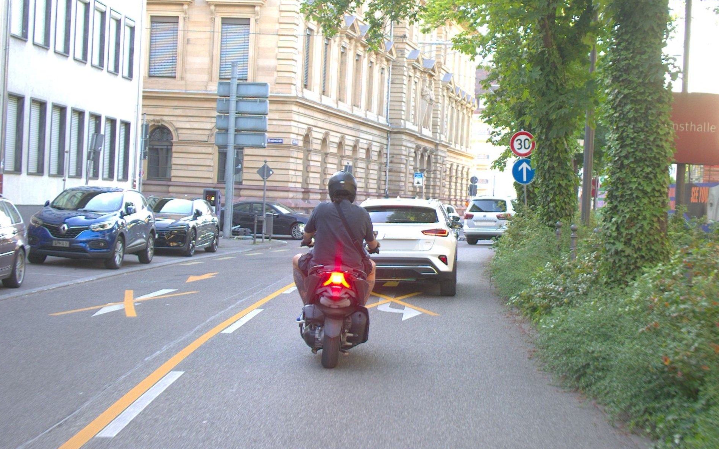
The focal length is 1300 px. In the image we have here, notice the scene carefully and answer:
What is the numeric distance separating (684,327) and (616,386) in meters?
0.63

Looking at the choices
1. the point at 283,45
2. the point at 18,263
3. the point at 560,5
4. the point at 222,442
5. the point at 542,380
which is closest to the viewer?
the point at 222,442

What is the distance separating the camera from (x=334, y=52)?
62.3 m

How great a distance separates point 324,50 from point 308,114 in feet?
14.5

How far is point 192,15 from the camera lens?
190 ft

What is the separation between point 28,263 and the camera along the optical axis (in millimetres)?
19781

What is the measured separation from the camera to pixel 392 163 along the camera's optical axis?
77.5 m

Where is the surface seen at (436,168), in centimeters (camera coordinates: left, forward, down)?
(-454, 7620, -325)

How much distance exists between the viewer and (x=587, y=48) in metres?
22.2

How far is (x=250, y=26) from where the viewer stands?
57.8 meters

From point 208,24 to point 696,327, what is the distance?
2015 inches

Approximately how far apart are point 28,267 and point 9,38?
1358 cm

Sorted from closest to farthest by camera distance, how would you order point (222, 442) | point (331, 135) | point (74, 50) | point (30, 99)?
point (222, 442)
point (30, 99)
point (74, 50)
point (331, 135)

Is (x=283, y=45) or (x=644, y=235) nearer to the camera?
(x=644, y=235)

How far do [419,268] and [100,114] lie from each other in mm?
22861

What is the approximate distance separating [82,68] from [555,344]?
2816cm

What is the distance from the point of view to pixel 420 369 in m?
11.1

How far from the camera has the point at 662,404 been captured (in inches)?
327

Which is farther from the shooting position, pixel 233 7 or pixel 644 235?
pixel 233 7

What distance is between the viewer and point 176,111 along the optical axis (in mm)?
58043

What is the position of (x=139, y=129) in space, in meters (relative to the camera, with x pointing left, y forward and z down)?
(7.64, 44.96, -3.29)

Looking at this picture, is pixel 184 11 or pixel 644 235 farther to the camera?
pixel 184 11

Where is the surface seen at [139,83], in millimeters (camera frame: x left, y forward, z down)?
(7484, 44099, -4775)
